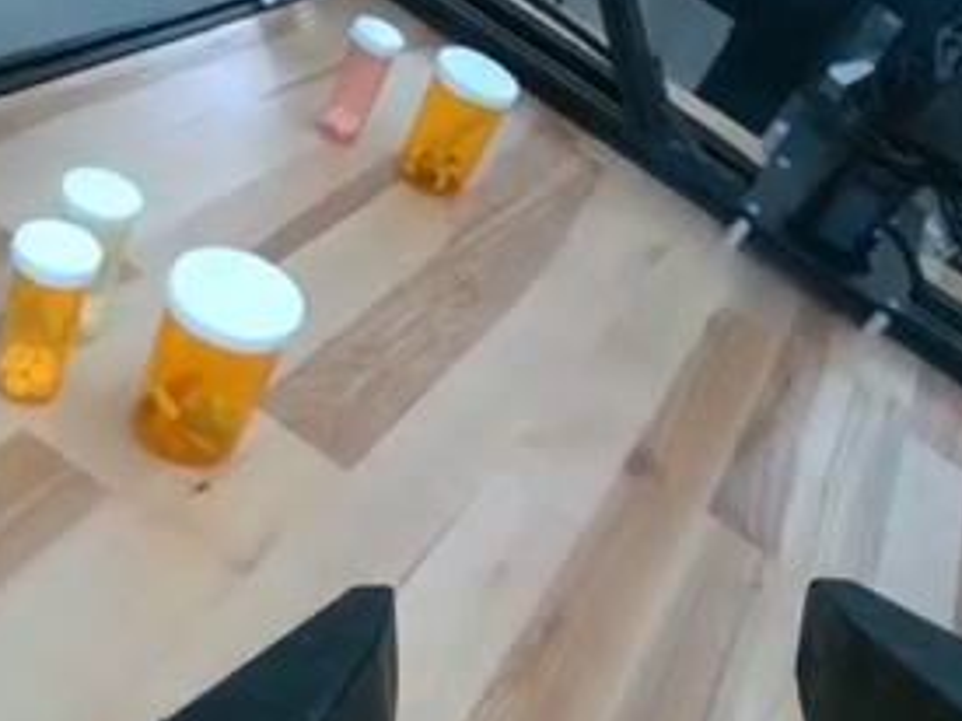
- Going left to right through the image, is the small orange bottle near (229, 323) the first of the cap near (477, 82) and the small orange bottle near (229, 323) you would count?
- Yes
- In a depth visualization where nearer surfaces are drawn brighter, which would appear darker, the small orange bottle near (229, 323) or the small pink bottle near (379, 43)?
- The small pink bottle
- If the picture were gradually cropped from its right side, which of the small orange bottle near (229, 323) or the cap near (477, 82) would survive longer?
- The small orange bottle
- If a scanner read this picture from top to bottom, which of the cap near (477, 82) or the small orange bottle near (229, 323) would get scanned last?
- The small orange bottle
